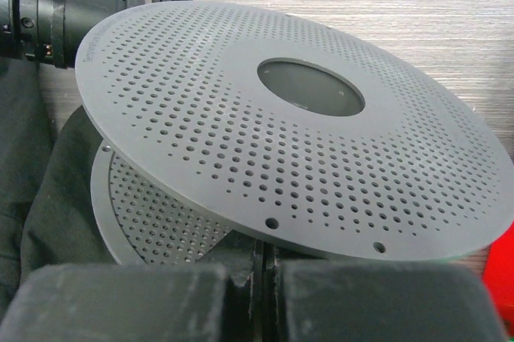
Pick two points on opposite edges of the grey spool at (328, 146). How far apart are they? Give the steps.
Actual size ≈ 15.8 cm
Edge pixels: (78, 50), (513, 217)
Size in pixels = √((513 - 78)² + (217 - 50)²) = 466 px
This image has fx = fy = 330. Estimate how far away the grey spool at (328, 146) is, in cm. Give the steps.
Distance from the camera = focal length · actual size / size in pixels = 330 · 15.8 / 466 = 11.2 cm
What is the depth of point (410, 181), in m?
0.109
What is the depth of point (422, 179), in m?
0.111
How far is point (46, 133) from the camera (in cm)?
25.1
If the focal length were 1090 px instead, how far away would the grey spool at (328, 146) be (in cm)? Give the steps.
Distance from the camera = focal length · actual size / size in pixels = 1090 · 15.8 / 466 = 37.0 cm
